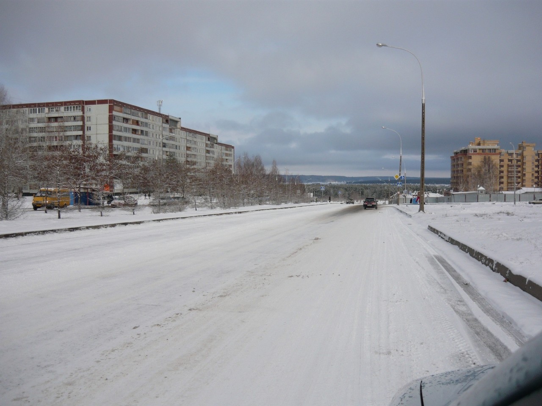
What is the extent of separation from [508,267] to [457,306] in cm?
263

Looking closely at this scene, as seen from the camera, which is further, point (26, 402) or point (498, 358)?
point (498, 358)

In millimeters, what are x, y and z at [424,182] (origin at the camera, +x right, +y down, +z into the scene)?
(12092, -1622, 30234)

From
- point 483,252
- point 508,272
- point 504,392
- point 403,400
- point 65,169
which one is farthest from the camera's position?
point 65,169

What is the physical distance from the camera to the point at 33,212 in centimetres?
3269

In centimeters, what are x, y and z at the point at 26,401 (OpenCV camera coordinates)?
(-199, 162, 312)

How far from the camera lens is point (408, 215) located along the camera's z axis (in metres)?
31.3

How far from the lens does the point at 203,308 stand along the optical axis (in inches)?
222

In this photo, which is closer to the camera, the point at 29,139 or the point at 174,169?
the point at 174,169

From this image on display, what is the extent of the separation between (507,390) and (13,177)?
28.1m

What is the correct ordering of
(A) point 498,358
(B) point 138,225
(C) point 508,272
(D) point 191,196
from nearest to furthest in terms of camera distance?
(A) point 498,358 → (C) point 508,272 → (B) point 138,225 → (D) point 191,196

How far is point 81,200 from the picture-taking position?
144 ft

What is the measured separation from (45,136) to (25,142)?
1085 centimetres

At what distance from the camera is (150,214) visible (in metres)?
29.5

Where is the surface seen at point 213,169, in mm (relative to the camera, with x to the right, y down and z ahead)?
(-7378, -4275, 49219)

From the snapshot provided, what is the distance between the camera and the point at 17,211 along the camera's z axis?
75.0 feet

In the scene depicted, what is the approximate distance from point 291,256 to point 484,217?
1690cm

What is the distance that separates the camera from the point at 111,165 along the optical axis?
2931 centimetres

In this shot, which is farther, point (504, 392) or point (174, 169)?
point (174, 169)

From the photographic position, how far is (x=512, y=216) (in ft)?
72.4

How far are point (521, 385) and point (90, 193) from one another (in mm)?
44694

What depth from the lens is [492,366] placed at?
5.41 ft

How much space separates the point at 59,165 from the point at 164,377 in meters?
27.2
